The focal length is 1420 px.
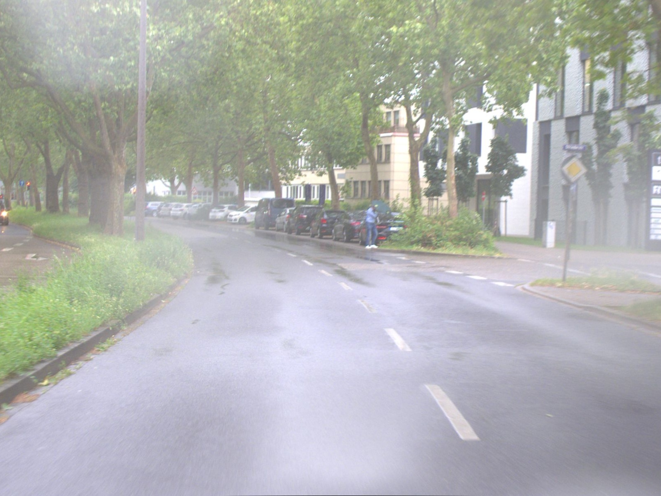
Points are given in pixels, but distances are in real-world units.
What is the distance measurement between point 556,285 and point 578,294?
8.80 feet

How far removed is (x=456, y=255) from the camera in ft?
139

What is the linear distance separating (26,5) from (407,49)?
15.0 metres

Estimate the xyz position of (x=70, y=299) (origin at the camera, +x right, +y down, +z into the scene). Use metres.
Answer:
(-2.97, 0.59, 16.22)

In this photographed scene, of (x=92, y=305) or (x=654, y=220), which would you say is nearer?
(x=92, y=305)

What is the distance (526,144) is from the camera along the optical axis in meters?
73.2

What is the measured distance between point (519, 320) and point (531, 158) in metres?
54.4

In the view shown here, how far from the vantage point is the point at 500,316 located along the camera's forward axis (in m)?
19.9

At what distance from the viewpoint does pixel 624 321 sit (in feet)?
63.7

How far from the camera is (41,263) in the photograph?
741 inches

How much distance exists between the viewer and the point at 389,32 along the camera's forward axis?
184 ft

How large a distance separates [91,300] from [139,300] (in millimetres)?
2086

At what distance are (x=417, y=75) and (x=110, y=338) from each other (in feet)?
146

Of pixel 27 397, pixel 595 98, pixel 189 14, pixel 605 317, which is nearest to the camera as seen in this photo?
pixel 27 397

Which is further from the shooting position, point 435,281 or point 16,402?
point 435,281

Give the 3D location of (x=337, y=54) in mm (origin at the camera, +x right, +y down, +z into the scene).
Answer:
(302, -8627, 63479)

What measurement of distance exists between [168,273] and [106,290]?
22.1 feet

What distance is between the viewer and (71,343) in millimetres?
14157

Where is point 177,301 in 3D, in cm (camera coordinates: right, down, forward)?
(-256, 89, 2363)

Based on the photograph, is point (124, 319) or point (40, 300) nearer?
point (40, 300)

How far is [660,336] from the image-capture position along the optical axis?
17.2 meters

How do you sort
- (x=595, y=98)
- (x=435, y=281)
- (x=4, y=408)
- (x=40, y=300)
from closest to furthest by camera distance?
(x=4, y=408), (x=40, y=300), (x=435, y=281), (x=595, y=98)

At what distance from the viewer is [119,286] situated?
781 inches
